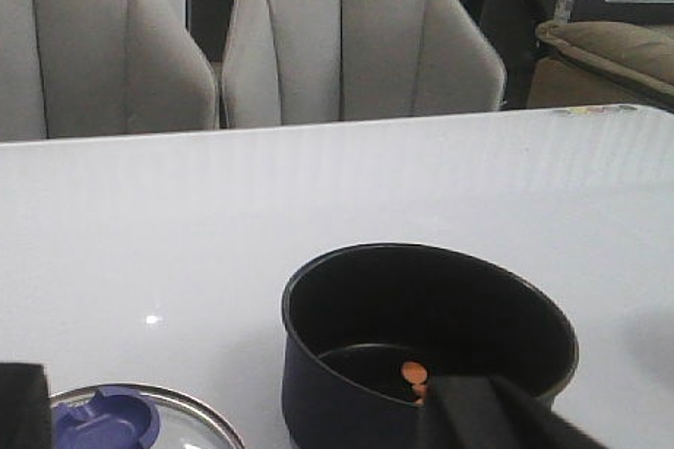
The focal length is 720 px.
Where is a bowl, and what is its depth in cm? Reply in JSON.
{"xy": [370, 307], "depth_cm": 52.5}
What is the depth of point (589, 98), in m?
1.71
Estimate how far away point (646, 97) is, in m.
1.58
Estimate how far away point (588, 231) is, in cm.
73.0
